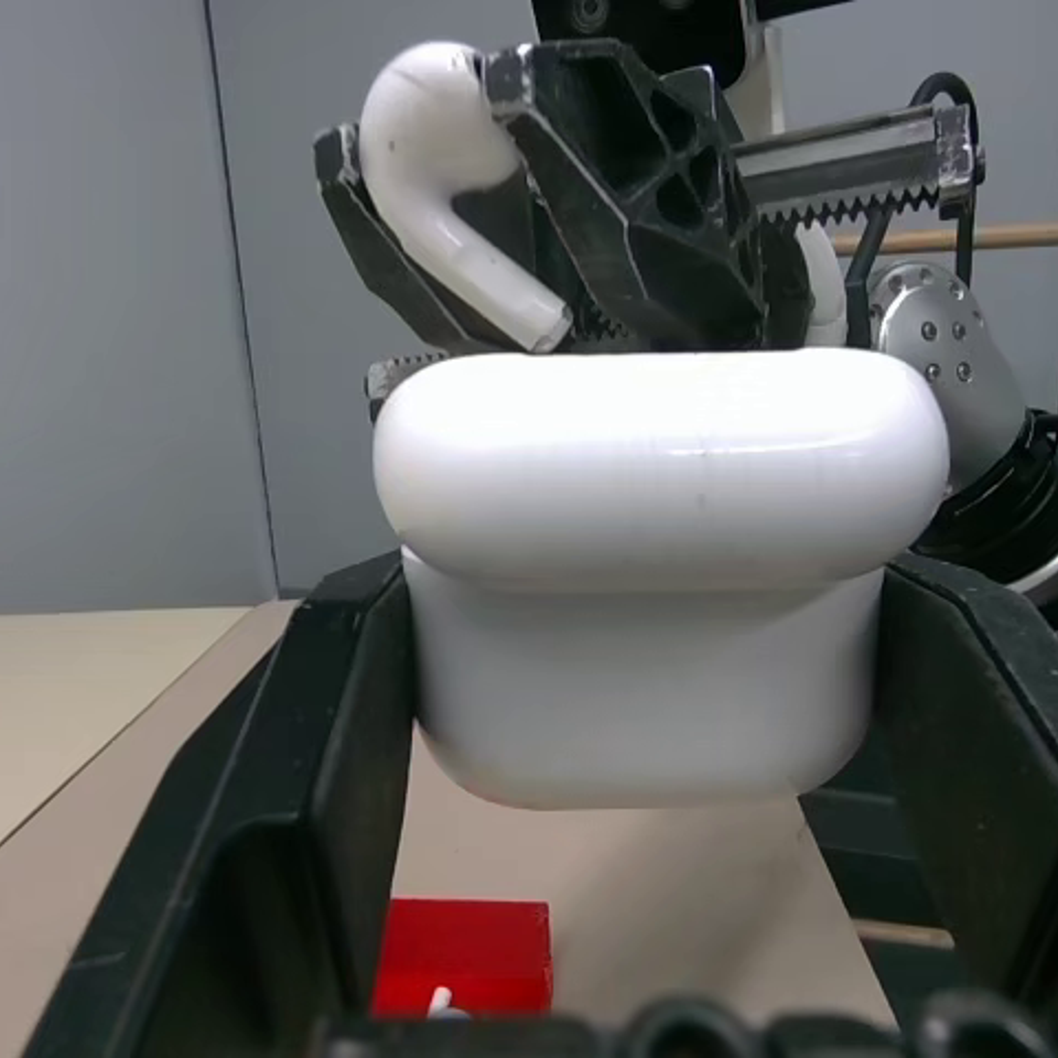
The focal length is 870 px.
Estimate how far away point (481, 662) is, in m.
0.09
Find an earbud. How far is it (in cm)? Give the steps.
Pixel: (433, 144)
Opposite edges: (396, 56), (507, 333)
Size in the image = √((507 - 396)² + (333 - 56)²) = 298 px
Actual size ≈ 3.3 cm
Distance from the camera = focal length × actual size / size in the image = 870 × 3.3 / 298 = 9.6 cm
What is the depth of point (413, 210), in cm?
10.2
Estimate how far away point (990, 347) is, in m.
0.26
